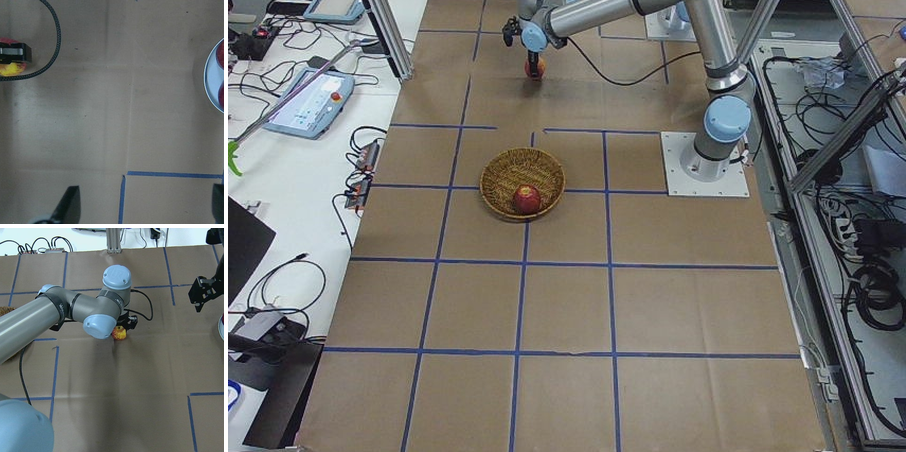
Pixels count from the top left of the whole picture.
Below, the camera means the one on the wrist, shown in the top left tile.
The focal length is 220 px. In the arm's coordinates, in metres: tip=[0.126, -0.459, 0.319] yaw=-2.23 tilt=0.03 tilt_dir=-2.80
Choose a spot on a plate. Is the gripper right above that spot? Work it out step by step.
Plate: at (208, 70)
Spot straight below the gripper: (130, 122)
Error right in the image ≈ 0.166 m
Error up in the image ≈ 0.110 m
Image right, in the arm's axes = (cos(yaw), sin(yaw)) = (cos(-2.23), sin(-2.23)) = (-0.612, -0.790)
Image up, in the arm's axes = (-sin(yaw), cos(yaw)) = (0.790, -0.612)
Move = error right * image right + error up * image up = 0.166 * (-0.612, -0.790) + 0.110 * (0.790, -0.612) = (-0.015, -0.198) m
Goal = tip + move = (0.126, -0.459) + (-0.015, -0.198) = (0.111, -0.657) m
Length of the move = sqrt((-0.015)^2 + (-0.198)^2) = 0.199 m
Lined up (within 0.02 m)? 0.199 >= 0.02, so no
